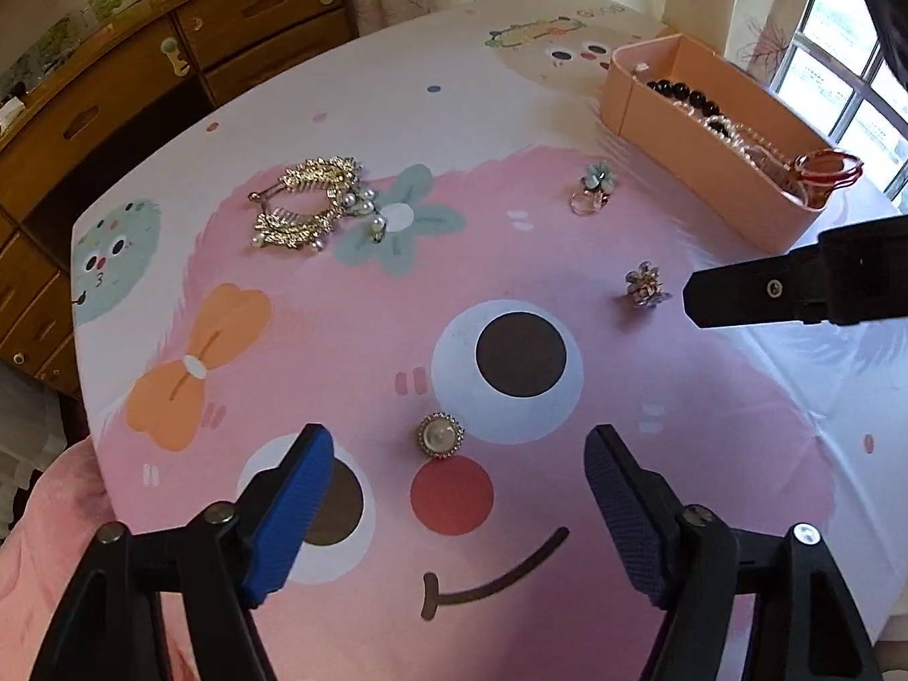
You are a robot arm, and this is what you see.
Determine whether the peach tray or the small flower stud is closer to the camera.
the small flower stud
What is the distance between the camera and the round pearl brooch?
0.171 meters
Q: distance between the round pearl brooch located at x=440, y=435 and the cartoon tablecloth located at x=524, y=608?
0.084 meters
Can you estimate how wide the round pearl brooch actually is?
0.020 meters
